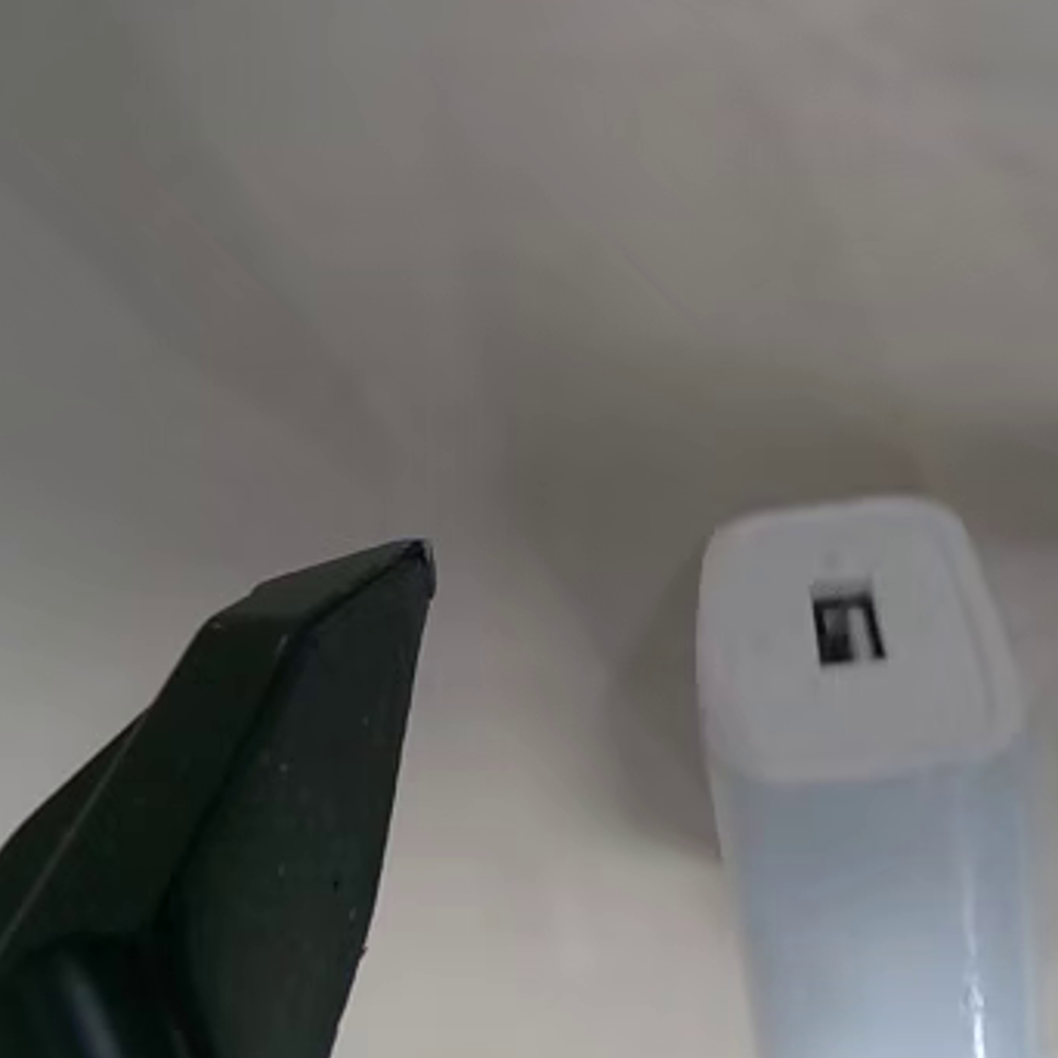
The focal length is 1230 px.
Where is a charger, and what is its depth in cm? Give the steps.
Position in the image: (864, 812)
Edge pixels: (727, 878), (1024, 840)
Span in the image = √((1024 − 727)² + (878 − 840)²) = 299 px
True span ≈ 2.3 cm
Depth = focal length × true span ÷ span in the image = 1230 × 2.3 ÷ 299 = 9.5 cm
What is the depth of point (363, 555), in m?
0.09
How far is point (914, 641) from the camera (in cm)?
9.2
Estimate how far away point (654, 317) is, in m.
0.10
